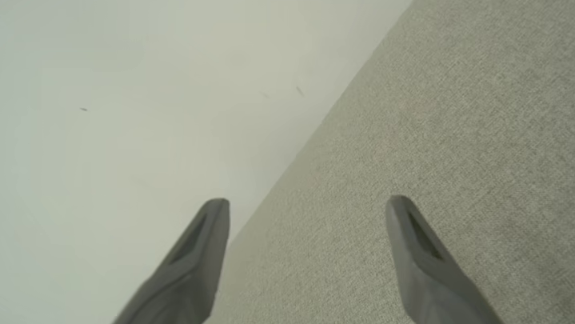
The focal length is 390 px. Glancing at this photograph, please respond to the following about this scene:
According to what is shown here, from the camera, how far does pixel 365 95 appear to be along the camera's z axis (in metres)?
0.356

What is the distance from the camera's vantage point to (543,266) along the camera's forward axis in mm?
141

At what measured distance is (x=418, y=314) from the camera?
8.0 cm

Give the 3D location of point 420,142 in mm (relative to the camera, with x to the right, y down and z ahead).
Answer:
(83, -12, 241)

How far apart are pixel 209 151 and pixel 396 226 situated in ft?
1.892

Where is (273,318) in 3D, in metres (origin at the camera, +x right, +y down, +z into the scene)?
(-0.012, 0.123, 0.302)

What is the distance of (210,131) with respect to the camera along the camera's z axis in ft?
2.084

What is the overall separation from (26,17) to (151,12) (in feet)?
0.529

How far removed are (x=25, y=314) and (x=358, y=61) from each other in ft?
2.791

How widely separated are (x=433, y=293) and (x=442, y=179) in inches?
5.75

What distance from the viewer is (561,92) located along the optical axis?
0.555 feet

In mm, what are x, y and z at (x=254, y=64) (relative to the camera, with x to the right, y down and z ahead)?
(-46, -139, 583)

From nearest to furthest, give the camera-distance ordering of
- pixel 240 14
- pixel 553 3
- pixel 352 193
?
pixel 553 3
pixel 352 193
pixel 240 14

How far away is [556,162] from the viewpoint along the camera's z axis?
15.6 centimetres

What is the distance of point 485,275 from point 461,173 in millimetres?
59

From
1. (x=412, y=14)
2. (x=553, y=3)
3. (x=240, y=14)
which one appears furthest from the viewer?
(x=240, y=14)

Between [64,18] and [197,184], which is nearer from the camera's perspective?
[64,18]

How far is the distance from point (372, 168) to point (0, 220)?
2.365 ft

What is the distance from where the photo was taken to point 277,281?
0.326 m

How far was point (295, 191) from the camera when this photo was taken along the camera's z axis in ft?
1.281

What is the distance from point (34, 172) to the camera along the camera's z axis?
0.666 m

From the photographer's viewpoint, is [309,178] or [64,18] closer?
[309,178]

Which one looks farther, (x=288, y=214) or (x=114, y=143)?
(x=114, y=143)
